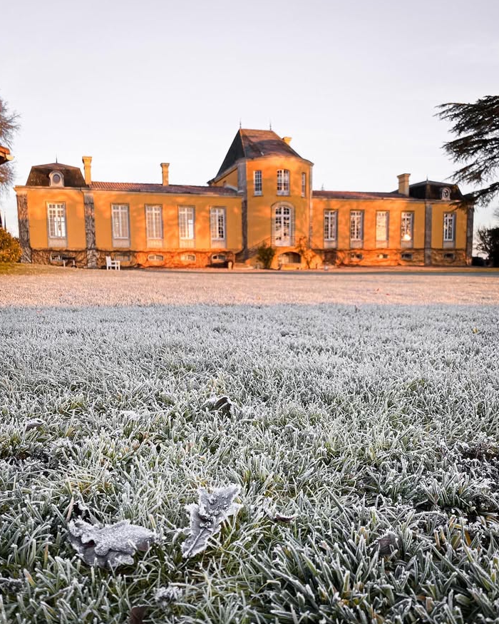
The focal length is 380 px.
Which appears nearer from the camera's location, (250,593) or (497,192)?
(250,593)

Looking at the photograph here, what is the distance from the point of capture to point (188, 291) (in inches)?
287

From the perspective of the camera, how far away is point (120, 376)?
6.02 ft

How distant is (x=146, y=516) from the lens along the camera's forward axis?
90cm

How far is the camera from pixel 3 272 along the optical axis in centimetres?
1089

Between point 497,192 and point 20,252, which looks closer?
point 20,252

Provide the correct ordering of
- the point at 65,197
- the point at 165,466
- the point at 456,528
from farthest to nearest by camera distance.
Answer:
the point at 65,197
the point at 165,466
the point at 456,528

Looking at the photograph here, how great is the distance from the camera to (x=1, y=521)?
0.89 meters

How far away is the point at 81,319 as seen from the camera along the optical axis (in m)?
3.68

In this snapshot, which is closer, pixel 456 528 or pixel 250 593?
pixel 250 593

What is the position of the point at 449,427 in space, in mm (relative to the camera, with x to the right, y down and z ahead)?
(718, 415, 1375)

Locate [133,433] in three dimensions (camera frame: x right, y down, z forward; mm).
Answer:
(-394, 414, 1294)

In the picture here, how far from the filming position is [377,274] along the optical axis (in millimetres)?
17144

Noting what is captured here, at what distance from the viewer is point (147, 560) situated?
77cm

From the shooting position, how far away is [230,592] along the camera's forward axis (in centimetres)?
70

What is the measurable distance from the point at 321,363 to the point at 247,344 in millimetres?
600

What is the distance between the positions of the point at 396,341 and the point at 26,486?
2.49m

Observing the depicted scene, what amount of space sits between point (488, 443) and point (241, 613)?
39.8 inches

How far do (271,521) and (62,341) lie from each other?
6.99 feet

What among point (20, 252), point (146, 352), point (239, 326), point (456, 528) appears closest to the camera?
point (456, 528)

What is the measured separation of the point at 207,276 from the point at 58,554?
44.0 ft

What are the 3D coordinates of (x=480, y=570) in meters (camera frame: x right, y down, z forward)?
(0.43, 0.48, 0.71)

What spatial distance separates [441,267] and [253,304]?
94.6ft
